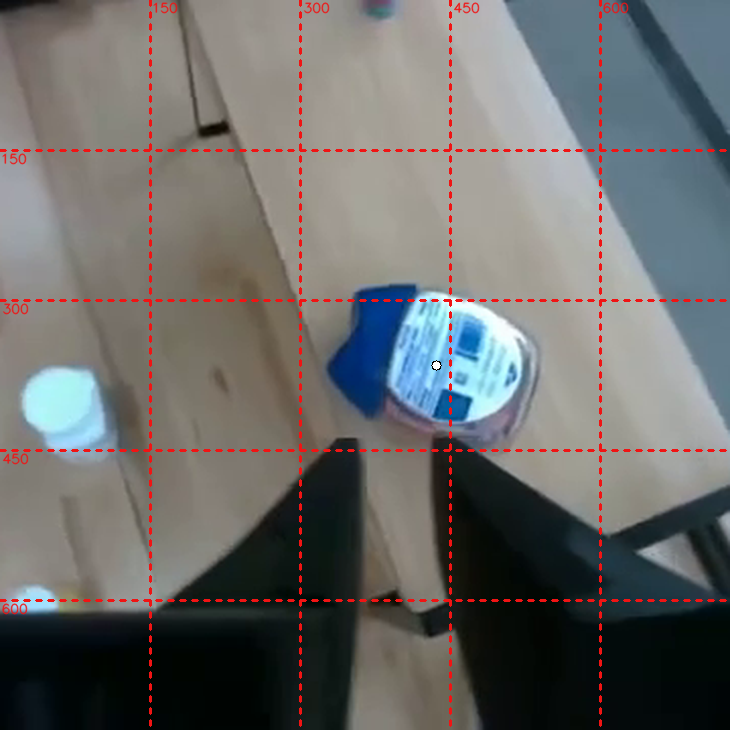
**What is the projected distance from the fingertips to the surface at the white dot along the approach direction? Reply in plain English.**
Around 19.5 centimetres forward.

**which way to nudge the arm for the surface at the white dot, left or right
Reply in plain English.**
Confirmed: right.

